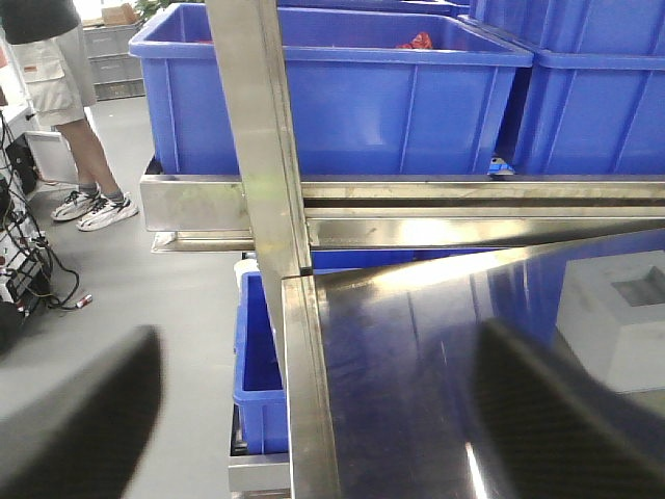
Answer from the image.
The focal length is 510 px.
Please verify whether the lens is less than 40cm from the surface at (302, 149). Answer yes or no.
No
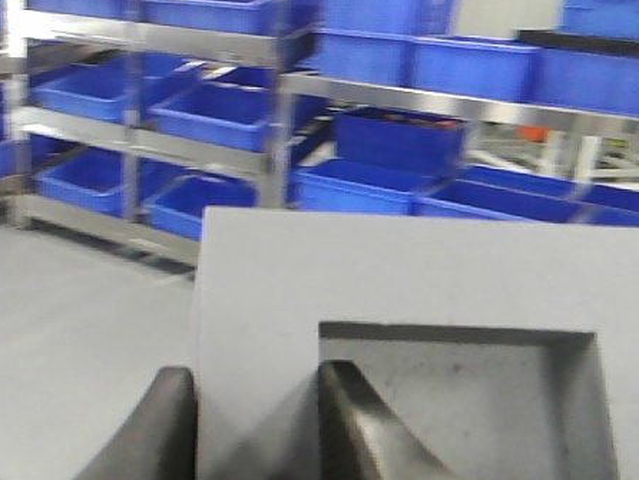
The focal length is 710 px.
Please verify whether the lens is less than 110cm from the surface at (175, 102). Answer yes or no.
No
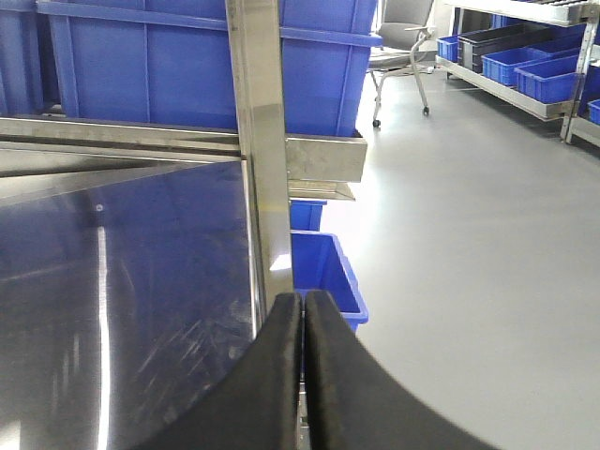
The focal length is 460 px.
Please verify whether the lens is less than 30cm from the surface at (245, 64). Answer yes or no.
No
